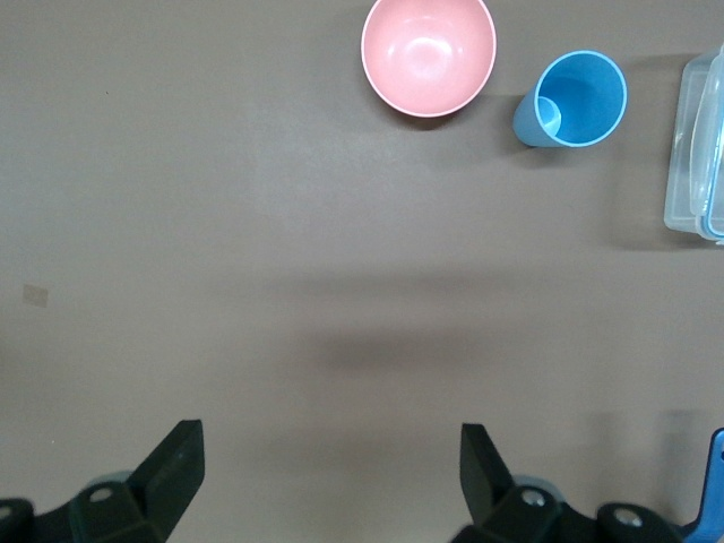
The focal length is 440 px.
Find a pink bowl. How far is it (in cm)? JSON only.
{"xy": [428, 50], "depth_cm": 47.3}
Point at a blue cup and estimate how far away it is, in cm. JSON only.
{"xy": [574, 106], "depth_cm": 46.3}
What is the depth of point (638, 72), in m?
0.487
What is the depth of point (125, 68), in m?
0.493
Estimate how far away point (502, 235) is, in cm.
51.8
